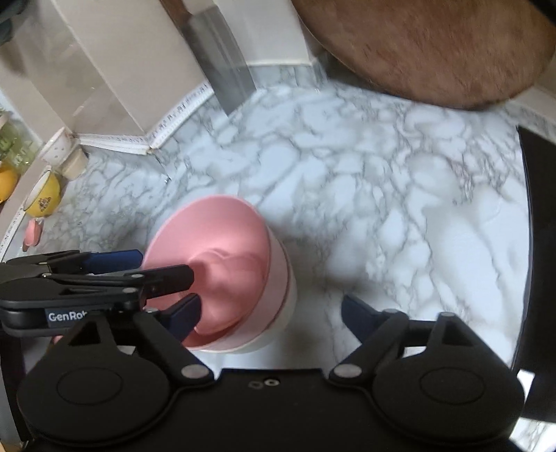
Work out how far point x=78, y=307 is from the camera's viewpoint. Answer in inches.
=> 3.9
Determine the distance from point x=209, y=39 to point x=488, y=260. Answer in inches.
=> 19.2
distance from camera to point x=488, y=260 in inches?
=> 7.6
